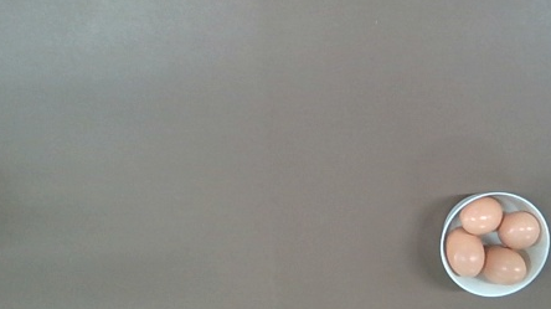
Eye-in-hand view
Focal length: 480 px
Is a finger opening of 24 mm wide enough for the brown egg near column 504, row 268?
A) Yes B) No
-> B) No
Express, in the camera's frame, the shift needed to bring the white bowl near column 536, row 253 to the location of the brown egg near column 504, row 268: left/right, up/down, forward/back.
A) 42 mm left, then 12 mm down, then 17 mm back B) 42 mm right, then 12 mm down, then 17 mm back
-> A) 42 mm left, then 12 mm down, then 17 mm back
